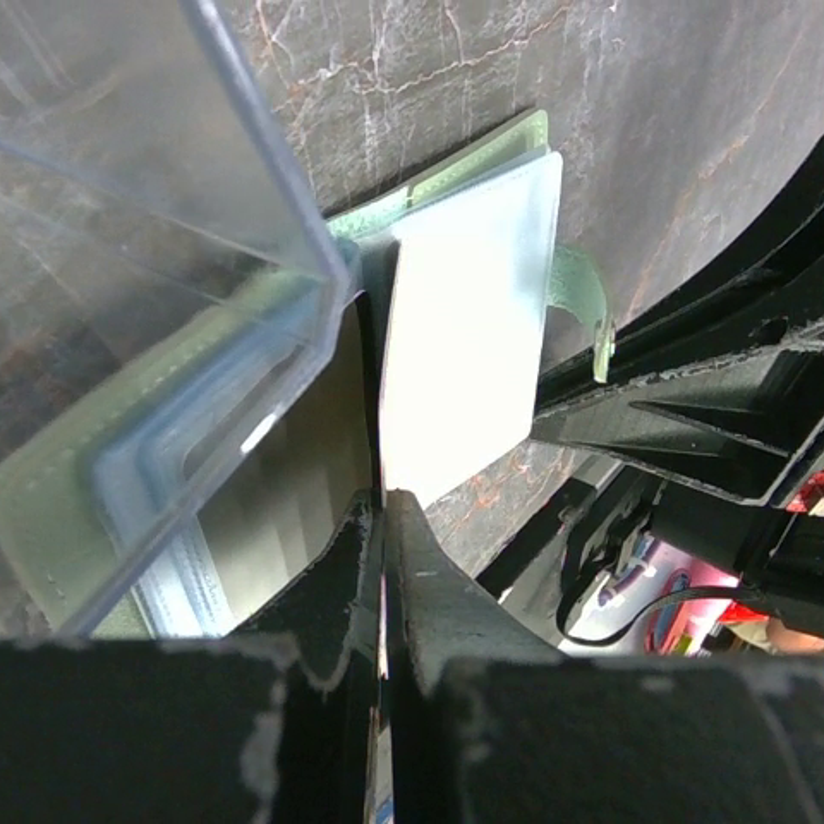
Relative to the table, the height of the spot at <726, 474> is 66mm.
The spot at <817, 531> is 94mm above the table.
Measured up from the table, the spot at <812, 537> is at 93mm.
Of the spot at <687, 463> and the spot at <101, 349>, the spot at <687, 463> is higher.
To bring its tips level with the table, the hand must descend 28mm.
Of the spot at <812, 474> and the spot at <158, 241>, the spot at <812, 474> is higher.
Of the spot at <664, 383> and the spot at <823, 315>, the spot at <823, 315> is higher.
